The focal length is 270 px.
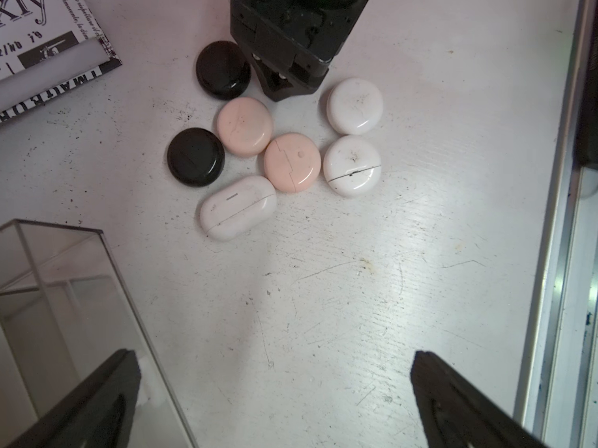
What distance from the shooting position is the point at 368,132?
248 millimetres

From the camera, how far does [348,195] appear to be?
9.00 inches

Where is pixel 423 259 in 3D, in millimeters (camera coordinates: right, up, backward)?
(108, -29, -239)

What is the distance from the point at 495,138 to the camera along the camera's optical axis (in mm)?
251

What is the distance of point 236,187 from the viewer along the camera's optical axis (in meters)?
0.217

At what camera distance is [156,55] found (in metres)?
0.247

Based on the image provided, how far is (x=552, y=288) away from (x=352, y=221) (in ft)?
0.587

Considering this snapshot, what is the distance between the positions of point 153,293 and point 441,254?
254 millimetres

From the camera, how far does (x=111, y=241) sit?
9.06 inches

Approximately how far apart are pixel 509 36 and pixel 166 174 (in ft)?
1.145

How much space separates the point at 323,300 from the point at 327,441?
0.347 feet

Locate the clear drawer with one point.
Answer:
(59, 228)

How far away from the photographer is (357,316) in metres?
0.232

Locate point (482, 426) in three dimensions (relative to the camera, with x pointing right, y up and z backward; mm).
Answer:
(45, -47, -69)

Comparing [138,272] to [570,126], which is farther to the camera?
[570,126]

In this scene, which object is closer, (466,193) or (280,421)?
(280,421)

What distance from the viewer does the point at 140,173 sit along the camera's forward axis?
0.777ft
